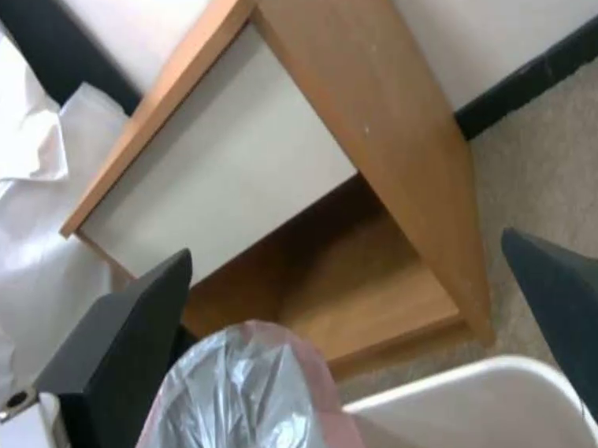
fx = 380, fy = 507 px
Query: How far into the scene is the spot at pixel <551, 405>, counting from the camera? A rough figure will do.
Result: About 8 inches.
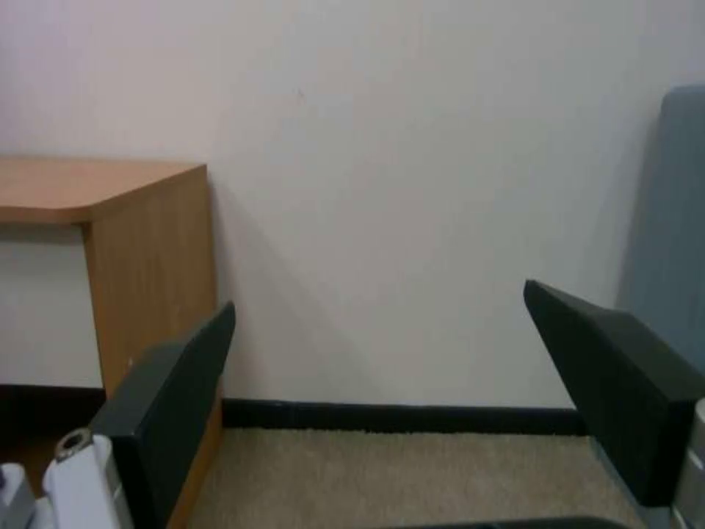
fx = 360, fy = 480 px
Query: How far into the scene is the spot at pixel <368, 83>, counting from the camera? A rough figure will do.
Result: About 26 inches.
